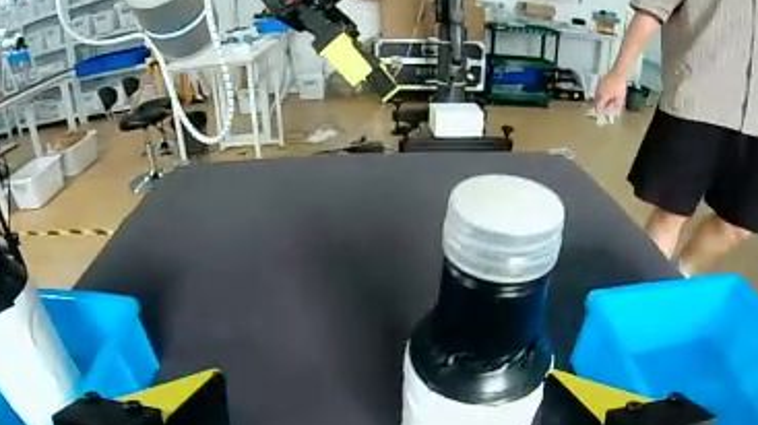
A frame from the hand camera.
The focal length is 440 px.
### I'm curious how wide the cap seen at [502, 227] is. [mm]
38 millimeters

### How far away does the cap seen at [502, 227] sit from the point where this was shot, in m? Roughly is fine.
0.13 meters

